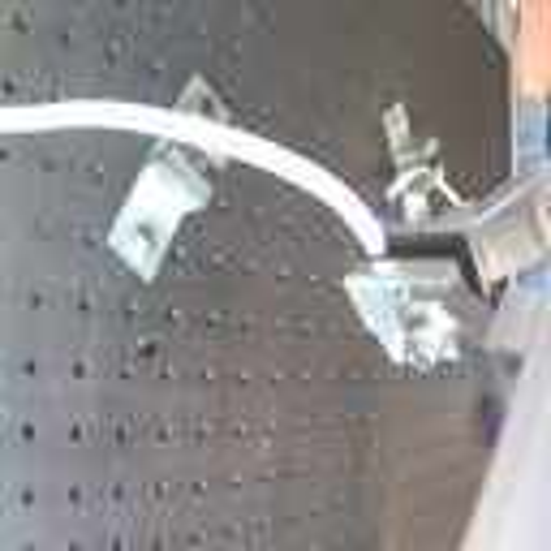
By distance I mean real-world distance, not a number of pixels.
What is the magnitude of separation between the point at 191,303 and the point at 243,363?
0.149ft

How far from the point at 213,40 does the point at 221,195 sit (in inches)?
2.78

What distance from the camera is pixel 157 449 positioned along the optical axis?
241 mm

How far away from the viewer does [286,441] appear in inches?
11.74

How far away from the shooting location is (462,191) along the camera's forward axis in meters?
0.44

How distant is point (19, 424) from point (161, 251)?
0.324 ft

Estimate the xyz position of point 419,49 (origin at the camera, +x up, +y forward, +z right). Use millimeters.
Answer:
(160, 391, 136)

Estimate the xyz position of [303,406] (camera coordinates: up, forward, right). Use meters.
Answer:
(-0.065, 0.307, 0.021)

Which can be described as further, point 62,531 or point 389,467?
point 389,467

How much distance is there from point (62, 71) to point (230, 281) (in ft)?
0.42

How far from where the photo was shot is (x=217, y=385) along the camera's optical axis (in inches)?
10.42

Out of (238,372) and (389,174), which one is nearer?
(238,372)

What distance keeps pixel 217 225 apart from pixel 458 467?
1.122ft

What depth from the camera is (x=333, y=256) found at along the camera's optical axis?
32.2 cm

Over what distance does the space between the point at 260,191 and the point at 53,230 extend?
12.7cm

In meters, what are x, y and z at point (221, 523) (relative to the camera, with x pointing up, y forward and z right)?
(-0.113, 0.267, -0.032)

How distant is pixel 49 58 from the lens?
20.0cm

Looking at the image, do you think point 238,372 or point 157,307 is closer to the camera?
point 157,307

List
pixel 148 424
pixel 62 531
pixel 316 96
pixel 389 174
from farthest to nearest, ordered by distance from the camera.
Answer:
1. pixel 389 174
2. pixel 316 96
3. pixel 148 424
4. pixel 62 531

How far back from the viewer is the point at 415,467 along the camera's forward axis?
1.296 ft

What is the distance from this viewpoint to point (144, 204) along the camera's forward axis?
231 millimetres

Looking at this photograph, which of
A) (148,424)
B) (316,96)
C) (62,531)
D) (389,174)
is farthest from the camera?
(389,174)

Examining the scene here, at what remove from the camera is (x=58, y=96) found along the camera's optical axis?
20.7 centimetres
